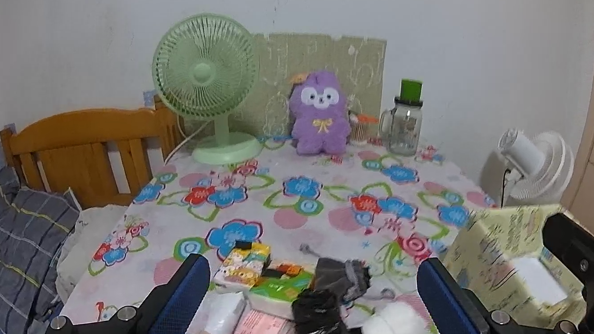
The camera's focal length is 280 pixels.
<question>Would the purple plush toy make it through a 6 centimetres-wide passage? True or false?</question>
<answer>false</answer>
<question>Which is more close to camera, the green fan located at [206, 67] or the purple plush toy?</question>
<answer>the green fan</answer>
